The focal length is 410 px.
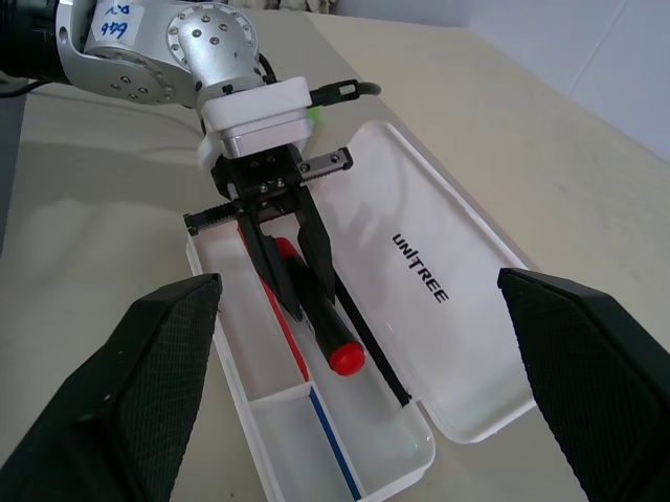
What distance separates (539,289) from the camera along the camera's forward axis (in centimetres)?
8.6

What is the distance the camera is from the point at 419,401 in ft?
0.775

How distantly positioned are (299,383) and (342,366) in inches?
1.34

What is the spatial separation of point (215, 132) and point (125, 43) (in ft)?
0.352

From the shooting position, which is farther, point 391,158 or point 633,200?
point 633,200

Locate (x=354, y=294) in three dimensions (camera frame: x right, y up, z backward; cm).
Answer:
(1.8, -2.9, -27.9)

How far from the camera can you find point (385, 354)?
248 mm

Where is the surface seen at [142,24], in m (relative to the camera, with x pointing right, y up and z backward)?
(-0.107, 0.132, -0.238)

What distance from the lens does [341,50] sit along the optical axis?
23.70 inches

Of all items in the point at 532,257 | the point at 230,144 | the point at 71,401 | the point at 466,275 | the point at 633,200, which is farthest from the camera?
the point at 633,200

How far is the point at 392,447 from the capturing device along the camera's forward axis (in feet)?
0.740

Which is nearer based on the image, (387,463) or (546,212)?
(387,463)

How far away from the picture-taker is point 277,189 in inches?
9.02

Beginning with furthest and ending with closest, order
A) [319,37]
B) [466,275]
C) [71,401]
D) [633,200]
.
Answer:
[319,37]
[633,200]
[466,275]
[71,401]

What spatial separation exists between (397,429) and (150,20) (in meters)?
0.277

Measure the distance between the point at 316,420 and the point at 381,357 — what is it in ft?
0.175

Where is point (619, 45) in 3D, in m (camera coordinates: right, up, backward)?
(0.468, 0.329, -0.649)

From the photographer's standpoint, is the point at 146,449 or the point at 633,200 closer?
the point at 146,449

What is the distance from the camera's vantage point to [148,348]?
2.58 inches

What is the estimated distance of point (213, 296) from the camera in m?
0.098

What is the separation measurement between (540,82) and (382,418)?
688 millimetres

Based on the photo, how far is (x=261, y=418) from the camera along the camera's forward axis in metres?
0.221

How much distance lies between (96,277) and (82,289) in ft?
0.037
